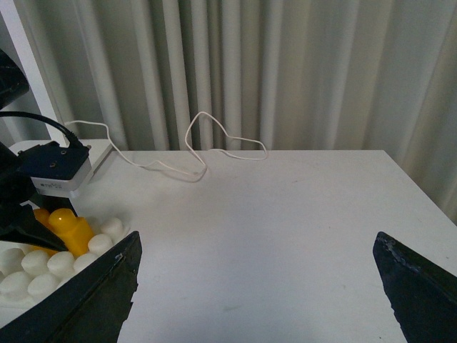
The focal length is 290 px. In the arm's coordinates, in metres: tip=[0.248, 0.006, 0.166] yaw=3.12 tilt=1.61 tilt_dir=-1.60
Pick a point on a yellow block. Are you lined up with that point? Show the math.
Yellow block: at (66, 229)
Where the gripper would land if it went straight down: below the picture
Gap right in the picture ~ -0.181 m
Gap up in the picture ~ 0.157 m
Picture right, in the arm's axes = (cos(yaw), sin(yaw)) = (cos(3.12), sin(3.12)) = (-1.000, 0.022)
Picture up, in the arm's axes = (-sin(yaw), cos(yaw)) = (-0.022, -1.000)
Move = gap right * picture right + gap up * picture up = -0.181 * (-1.000, 0.022) + 0.157 * (-0.022, -1.000) = (0.178, -0.161) m
Goal = tip + move = (0.248, 0.006) + (0.178, -0.161) = (0.426, -0.155) m
Length of the move = sqrt(0.178**2 + (-0.161)**2) = 0.240 m
Lined up (within 0.02 m)? 0.240 >= 0.02, so no
